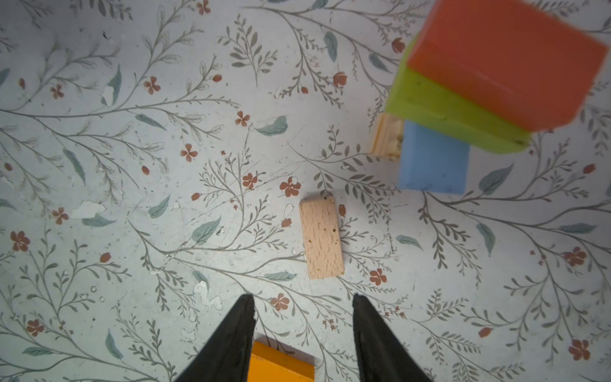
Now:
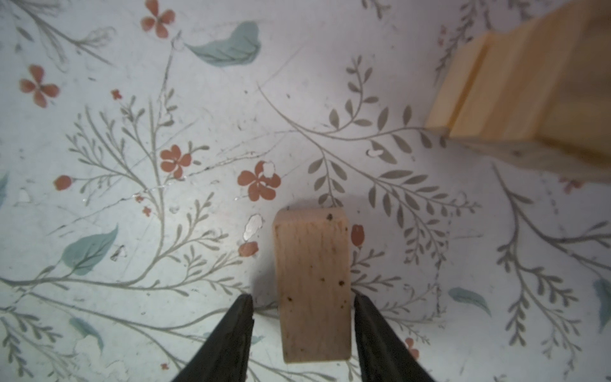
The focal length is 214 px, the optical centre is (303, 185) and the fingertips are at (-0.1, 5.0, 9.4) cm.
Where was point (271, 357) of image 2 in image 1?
[302, 286]
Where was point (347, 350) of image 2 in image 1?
[341, 268]
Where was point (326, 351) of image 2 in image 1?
[331, 269]
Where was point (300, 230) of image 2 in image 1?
[312, 205]
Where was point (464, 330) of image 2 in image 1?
[409, 261]
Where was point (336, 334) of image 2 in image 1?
[335, 258]
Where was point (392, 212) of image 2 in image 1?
[358, 196]
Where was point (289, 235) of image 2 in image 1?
[307, 208]
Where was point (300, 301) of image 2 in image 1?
[314, 242]
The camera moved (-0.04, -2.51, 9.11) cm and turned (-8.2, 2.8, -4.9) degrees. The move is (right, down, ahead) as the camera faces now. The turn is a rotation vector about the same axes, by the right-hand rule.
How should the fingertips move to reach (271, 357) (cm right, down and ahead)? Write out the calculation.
Match in image 1: (302, 286)
Lens distortion: small
Corrected for the turn = (302, 286) rotated by (8.2, -2.8, 4.9) degrees = (285, 250)
Disparity in y = 250 - 357 = -107 px
Pixels from centre = 250 - 185 = 65 px
Depth = (focal length × move down - pixels from centre × move ahead) / disparity = (214 × (-2.51) - 65 × 9.11) / (-107) = (-537.14 - 592.15) / (-107) = -1129.29 / (-107) = 10.6 cm
Right of the camera ≈ -1.6 cm
Down from the camera ≈ 8.0 cm
From the fingertips = (right, down, depth) - fingertips = (-1.6, 8.0, 10.6) - (-0.1, 5.0, 9.4) = (-1.5, 3.0, 1.2) cm
Between the fingers? no
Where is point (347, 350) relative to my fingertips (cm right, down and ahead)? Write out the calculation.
Match in image 1: (341, 268)
Lens distortion: small
Corrected for the turn = (341, 268) rotated by (8.2, -2.8, 4.9) degrees = (323, 236)
Disparity in y = 236 - 350 = -114 px
Pixels from centre = 236 - 185 = 51 px
Depth = (focal length × move down - pixels from centre × move ahead) / disparity = (214 × (-2.51) - 51 × 9.11) / (-114) = (-537.14 - 464.61) / (-114) = -1001.75 / (-114) = 8.8 cm
Right of the camera ≈ 1.8 cm
Down from the camera ≈ 6.3 cm
From the fingertips = (right, down, depth) - fingertips = (1.8, 6.3, 8.8) - (-0.1, 5.0, 9.4) = (1.9, 1.3, -0.6) cm
Between the fingers? yes
